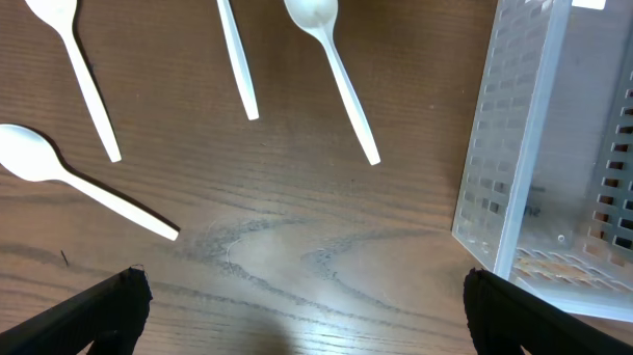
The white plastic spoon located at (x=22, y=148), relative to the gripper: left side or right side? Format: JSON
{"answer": "left"}
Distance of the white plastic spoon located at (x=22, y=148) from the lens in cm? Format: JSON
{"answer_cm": 26.3}
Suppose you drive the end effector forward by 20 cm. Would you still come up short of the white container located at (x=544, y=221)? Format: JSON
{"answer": false}
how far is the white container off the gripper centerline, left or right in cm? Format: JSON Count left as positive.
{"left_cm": -19.7}
